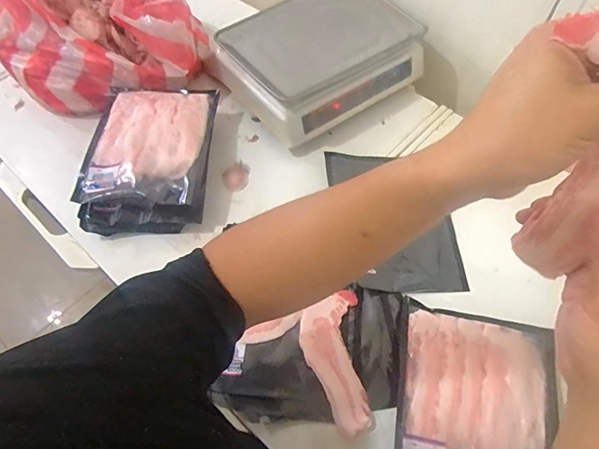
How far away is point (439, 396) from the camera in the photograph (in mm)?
479

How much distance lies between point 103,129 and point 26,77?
0.18 metres

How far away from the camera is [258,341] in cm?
53.9

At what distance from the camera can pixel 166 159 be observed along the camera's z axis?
0.63 m

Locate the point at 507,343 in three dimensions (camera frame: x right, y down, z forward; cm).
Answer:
(26.5, 15.3, 51.6)

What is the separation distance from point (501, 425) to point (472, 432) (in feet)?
0.11

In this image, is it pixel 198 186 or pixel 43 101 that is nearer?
pixel 198 186

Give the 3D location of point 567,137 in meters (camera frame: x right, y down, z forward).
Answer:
(0.142, -0.046, 0.215)

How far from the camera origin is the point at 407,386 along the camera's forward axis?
48.8cm

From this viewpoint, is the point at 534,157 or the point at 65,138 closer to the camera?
the point at 534,157

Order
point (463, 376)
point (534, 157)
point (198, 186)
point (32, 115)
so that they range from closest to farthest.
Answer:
1. point (534, 157)
2. point (463, 376)
3. point (198, 186)
4. point (32, 115)

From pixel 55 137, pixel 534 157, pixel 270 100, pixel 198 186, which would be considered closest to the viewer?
pixel 534 157

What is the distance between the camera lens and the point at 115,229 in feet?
1.97

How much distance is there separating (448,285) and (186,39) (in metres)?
0.60

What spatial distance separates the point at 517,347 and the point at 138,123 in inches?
25.54

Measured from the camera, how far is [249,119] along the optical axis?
2.562 ft

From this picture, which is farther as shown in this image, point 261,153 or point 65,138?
point 65,138

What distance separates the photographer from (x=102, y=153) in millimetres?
636

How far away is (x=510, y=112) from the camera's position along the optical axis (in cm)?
22.4

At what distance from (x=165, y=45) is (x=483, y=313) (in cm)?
67.5

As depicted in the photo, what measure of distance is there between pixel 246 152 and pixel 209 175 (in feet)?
0.31

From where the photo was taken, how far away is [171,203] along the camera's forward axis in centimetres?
60.0

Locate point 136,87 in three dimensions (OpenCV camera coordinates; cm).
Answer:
(-29.7, -24.9, 73.4)
